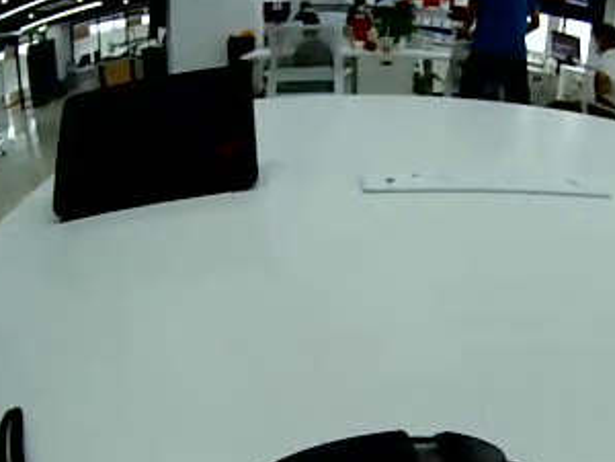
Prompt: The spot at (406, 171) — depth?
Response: 18.1 in, roughly.

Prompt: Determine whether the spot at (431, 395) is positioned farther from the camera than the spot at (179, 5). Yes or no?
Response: no

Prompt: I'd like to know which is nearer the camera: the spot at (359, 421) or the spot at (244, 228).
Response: The spot at (359, 421) is the nearer one.

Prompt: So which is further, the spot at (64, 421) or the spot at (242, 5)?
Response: The spot at (242, 5) is farther.

